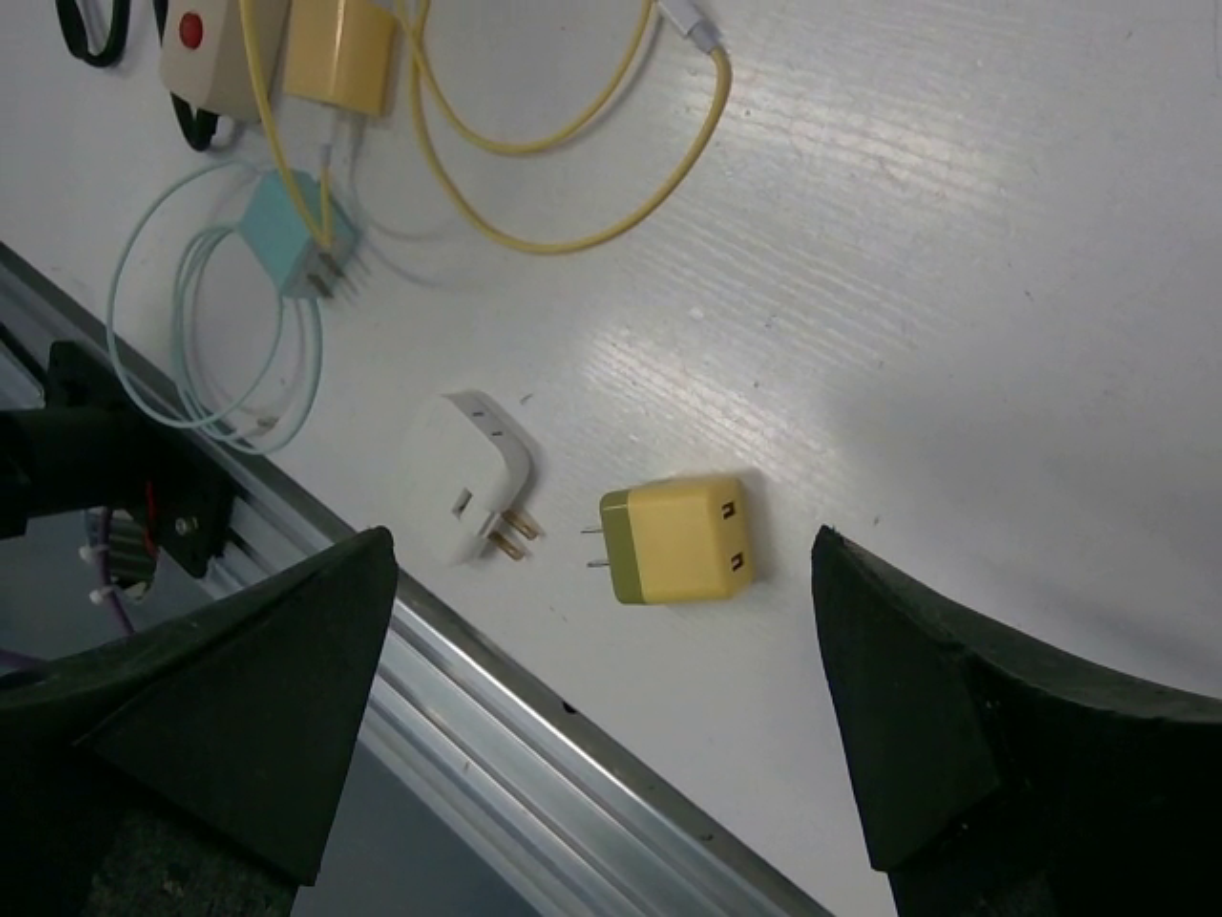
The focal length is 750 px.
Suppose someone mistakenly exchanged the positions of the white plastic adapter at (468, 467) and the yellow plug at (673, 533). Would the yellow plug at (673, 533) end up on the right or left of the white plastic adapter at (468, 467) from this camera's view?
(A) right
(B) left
B
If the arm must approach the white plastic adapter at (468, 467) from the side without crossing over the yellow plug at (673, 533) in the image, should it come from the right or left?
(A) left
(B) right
A
